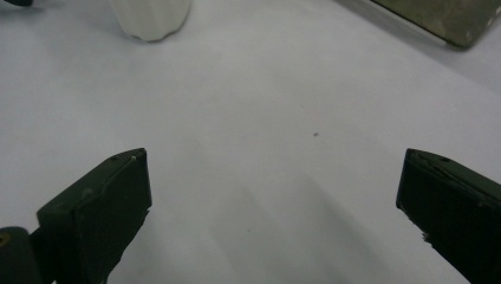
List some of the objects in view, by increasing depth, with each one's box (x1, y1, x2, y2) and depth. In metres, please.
1. black object: [0, 149, 151, 284]; 0.064 m
2. black object: [397, 149, 501, 284]; 0.072 m

